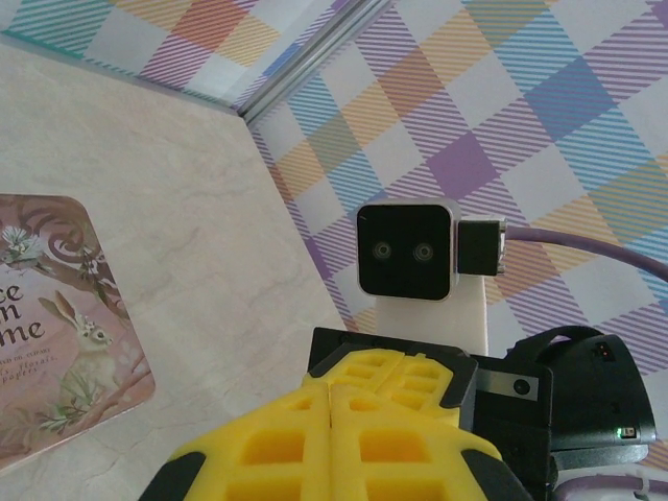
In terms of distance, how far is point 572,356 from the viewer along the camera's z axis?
216 millimetres

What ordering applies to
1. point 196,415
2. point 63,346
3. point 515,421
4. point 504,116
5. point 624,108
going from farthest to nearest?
point 504,116 > point 624,108 > point 196,415 > point 63,346 > point 515,421

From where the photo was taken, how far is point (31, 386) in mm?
249

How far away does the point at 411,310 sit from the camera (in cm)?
18.6

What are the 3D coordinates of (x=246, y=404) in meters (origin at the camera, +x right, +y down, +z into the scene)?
(-0.095, 0.178, 0.476)

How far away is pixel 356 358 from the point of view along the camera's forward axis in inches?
5.97

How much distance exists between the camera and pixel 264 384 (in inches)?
20.18

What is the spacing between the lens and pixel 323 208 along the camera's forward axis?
0.81 m

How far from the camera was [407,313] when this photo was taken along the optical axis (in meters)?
0.19

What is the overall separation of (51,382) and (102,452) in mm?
116

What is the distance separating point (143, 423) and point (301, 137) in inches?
23.72

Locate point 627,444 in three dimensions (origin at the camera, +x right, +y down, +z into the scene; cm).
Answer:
(14.4, 9.2, 19.5)

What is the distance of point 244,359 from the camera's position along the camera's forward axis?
19.95 inches

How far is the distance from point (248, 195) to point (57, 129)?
293 mm

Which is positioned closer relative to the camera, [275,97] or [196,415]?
[196,415]

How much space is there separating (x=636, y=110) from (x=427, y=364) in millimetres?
612

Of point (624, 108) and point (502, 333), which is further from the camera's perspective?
point (502, 333)

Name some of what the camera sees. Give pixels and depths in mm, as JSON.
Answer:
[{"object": "flat pink tin", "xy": [52, 334], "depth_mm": 272}]
